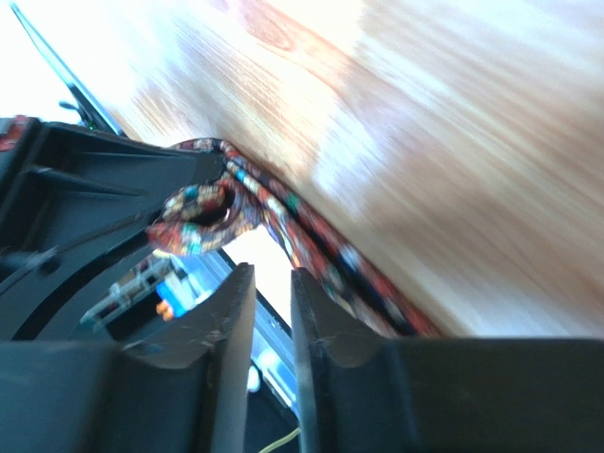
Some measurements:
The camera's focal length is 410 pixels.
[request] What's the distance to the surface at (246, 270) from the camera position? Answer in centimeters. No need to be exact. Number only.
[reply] 14
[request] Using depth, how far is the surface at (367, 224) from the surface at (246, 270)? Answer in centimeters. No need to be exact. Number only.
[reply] 4
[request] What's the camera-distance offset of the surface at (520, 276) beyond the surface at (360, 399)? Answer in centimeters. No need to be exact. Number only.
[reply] 3
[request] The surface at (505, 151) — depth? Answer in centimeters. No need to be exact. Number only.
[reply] 7
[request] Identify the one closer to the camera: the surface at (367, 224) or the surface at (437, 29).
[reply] surface at (437, 29)
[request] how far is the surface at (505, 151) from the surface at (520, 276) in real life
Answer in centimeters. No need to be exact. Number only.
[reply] 3
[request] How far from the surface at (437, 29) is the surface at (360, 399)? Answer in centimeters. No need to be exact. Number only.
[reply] 6
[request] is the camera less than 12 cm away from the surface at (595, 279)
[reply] yes
